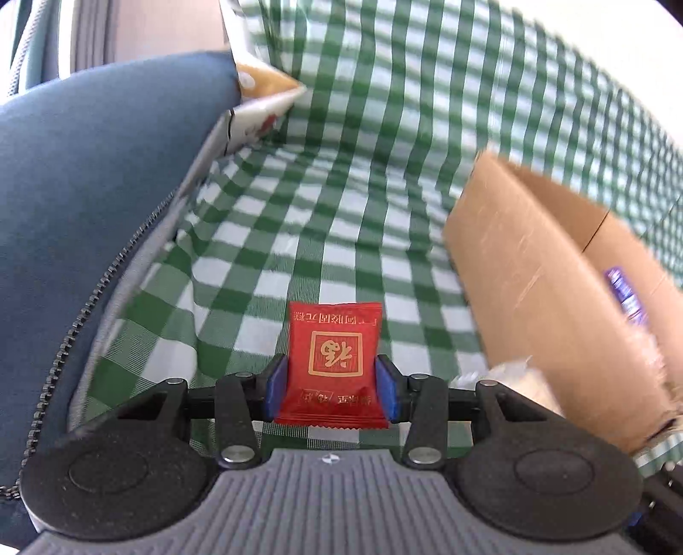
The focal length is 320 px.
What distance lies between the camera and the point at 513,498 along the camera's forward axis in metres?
0.042

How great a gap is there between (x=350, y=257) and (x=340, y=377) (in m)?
0.201

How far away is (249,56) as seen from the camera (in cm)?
35.0

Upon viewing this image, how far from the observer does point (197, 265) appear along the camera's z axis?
0.878 ft

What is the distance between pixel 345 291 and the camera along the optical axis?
288mm

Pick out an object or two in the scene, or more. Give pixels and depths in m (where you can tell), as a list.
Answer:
- green checked cloth (341, 205): 0.394 m
- purple wrapper (625, 294)
- red snack packet (334, 363): 0.141 m

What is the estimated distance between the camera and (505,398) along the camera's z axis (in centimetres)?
8.3

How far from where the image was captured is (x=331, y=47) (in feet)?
1.305

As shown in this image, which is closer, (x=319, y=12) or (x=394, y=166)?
(x=319, y=12)

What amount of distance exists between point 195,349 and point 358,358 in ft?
0.374

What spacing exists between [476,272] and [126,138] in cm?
34.1

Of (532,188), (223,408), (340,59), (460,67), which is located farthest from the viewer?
(460,67)

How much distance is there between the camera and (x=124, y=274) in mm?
208

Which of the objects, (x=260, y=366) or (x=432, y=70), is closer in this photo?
(x=260, y=366)

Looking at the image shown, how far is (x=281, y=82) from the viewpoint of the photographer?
14.54 inches

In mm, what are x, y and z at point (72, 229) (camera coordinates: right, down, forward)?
(-157, -34, 142)

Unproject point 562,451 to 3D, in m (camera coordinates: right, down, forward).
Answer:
(0.052, 0.038, 0.051)

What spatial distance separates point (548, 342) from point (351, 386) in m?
0.157
